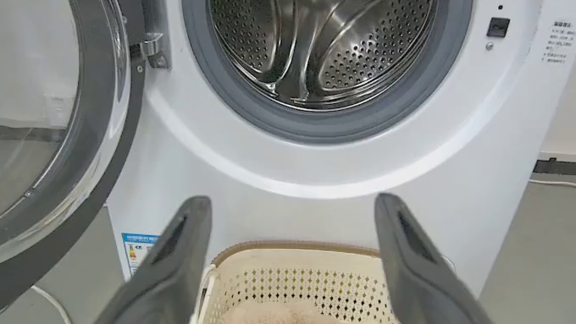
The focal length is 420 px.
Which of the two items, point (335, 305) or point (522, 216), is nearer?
point (335, 305)

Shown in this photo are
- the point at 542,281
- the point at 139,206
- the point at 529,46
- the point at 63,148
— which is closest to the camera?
the point at 63,148

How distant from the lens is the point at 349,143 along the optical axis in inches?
22.69

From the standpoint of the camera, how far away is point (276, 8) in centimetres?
82.2

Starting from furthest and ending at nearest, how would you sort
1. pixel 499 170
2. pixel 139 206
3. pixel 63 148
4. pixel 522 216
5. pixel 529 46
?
1. pixel 522 216
2. pixel 139 206
3. pixel 499 170
4. pixel 529 46
5. pixel 63 148

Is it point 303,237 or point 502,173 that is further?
point 303,237

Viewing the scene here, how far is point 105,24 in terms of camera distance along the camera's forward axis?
0.334m

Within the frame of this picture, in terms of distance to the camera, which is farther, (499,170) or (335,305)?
(335,305)

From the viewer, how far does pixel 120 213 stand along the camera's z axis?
0.632 metres

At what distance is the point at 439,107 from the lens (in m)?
0.541

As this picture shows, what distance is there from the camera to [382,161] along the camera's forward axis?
0.582 m

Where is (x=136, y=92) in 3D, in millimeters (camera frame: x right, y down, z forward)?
(-175, -80, 493)

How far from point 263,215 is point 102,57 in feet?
1.095

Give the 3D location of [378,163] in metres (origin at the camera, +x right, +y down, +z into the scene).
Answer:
(0.127, 0.003, 0.583)

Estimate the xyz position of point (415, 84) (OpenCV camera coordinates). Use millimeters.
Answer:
(162, -99, 530)

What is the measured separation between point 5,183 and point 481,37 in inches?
20.79

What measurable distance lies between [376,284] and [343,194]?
159 mm

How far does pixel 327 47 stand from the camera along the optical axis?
87.4 centimetres

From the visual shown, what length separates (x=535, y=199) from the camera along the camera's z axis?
104.5 centimetres

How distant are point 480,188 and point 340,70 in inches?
15.98

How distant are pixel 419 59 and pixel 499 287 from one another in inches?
19.92

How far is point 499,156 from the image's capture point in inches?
21.52

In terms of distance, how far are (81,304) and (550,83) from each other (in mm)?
783
